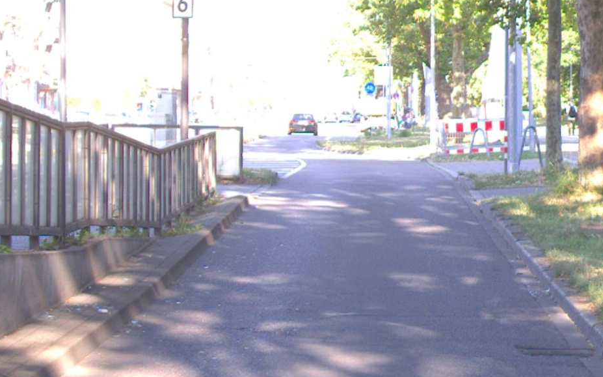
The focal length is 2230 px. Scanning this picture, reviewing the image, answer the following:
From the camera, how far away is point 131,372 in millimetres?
13158

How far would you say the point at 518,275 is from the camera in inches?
826

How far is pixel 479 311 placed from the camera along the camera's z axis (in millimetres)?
17483

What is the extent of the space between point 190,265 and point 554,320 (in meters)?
4.26

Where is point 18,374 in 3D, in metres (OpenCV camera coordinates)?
(-1.48, 0.97, 11.81)

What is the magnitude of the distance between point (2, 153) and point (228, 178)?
57.8ft

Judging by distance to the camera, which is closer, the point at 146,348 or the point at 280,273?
the point at 146,348

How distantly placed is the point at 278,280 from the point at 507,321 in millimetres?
3599

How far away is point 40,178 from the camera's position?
15.1m

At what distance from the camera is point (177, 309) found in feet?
56.8

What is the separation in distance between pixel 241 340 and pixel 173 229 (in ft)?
29.6

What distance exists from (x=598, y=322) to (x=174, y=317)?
3152 millimetres

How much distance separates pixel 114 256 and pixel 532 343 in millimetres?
3886

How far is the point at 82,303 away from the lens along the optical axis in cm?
1599

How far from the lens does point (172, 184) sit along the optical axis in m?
23.8

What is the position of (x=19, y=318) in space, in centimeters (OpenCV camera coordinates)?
(-167, 77, 1335)

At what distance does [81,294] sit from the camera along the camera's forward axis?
16.0 meters

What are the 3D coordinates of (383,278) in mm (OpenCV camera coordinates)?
(749, 813, 20333)

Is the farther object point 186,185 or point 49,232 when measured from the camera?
point 186,185

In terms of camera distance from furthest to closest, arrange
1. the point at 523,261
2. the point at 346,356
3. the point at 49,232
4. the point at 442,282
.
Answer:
the point at 523,261 → the point at 442,282 → the point at 49,232 → the point at 346,356

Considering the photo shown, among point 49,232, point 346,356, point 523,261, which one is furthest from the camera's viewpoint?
point 523,261

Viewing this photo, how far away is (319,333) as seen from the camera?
15714 millimetres

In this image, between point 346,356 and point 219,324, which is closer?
point 346,356
